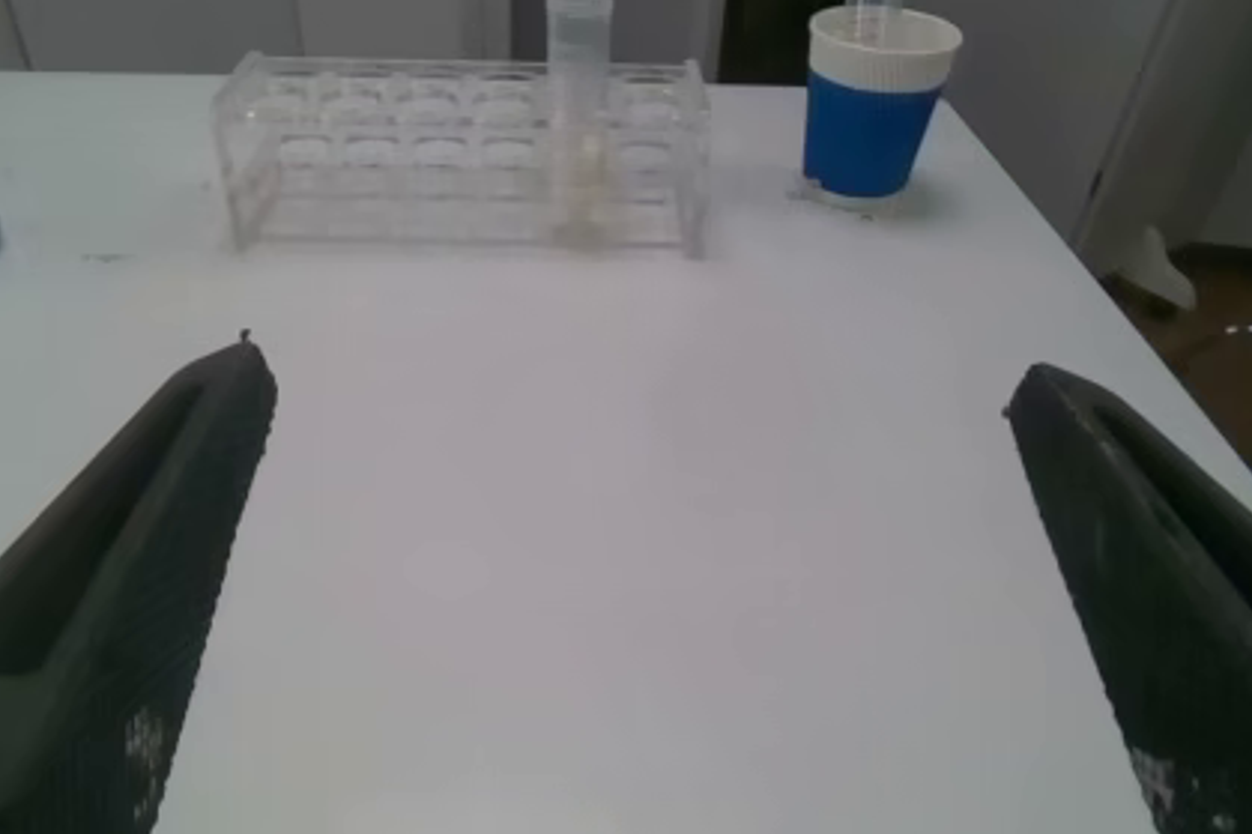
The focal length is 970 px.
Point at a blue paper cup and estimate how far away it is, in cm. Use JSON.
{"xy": [882, 49], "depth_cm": 47.9}
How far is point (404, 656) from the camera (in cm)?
30.1
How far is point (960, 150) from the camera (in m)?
0.603
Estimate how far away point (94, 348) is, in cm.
42.4
